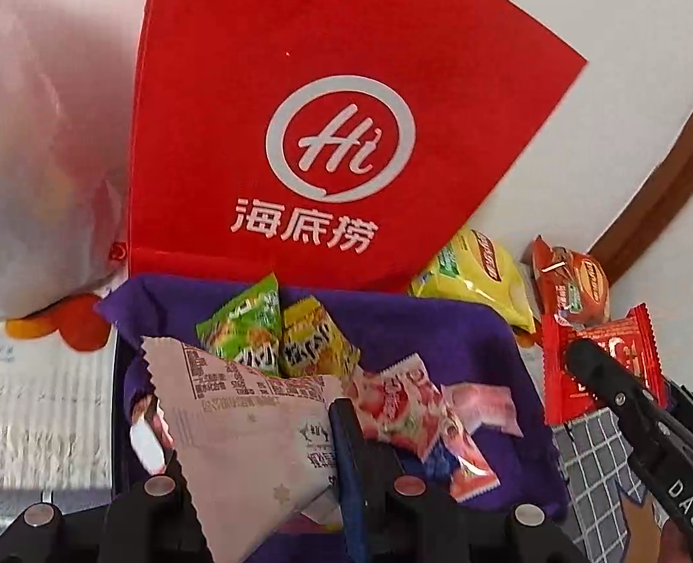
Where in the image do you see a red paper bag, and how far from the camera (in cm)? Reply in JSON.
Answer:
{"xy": [321, 81], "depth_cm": 18.1}

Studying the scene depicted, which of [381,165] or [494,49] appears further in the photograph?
[381,165]

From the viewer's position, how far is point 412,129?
0.701ft

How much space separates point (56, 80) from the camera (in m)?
0.190

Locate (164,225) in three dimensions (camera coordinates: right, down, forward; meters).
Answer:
(-0.111, -0.036, 0.229)

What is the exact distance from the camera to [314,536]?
0.207 meters

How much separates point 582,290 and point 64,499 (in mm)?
620

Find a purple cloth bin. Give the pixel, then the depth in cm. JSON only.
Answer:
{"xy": [454, 331], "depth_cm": 36.5}

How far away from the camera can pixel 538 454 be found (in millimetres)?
293

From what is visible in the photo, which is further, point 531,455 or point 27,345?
point 531,455

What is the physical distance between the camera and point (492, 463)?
0.296 m

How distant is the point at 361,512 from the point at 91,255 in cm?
25.3

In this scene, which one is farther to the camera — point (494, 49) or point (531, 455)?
point (531, 455)

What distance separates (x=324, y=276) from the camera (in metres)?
0.296

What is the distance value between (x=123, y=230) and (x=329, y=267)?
6.59 inches

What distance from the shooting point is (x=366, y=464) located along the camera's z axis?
8.4cm

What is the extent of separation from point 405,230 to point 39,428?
0.273 metres

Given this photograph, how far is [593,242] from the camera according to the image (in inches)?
23.72

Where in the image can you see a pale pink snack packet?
[249, 441]

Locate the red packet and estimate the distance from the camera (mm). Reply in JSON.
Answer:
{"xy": [623, 350], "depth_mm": 162}

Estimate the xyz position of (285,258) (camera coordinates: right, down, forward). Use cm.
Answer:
(-4.2, -1.6, 27.4)
